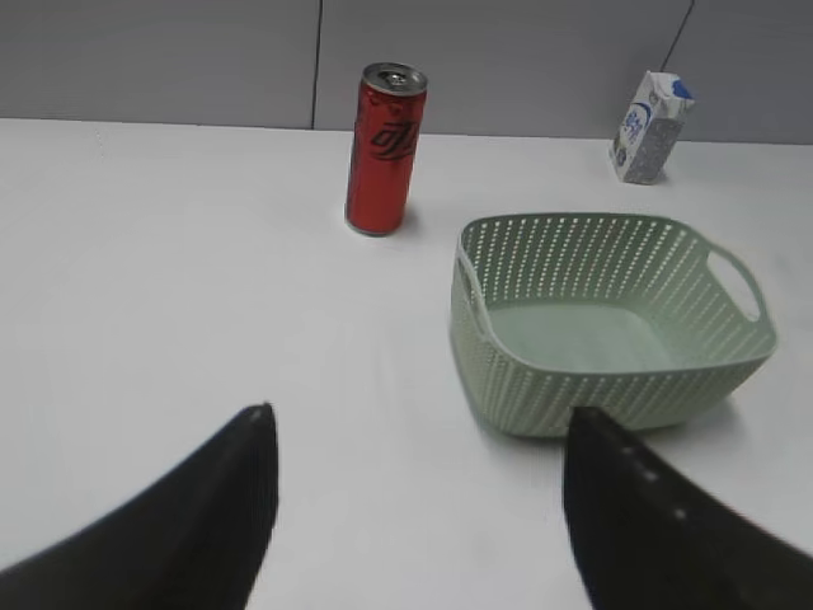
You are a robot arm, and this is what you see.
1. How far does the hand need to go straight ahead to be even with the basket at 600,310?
About 0.387 m, forward only.
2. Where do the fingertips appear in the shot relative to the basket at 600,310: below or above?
The fingertips appear below the basket at 600,310 in the shot.
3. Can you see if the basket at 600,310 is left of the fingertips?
No.
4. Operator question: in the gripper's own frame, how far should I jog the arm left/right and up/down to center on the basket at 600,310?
It's 0.159 m to the right and 0.139 m down.
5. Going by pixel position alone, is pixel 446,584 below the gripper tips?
Yes.
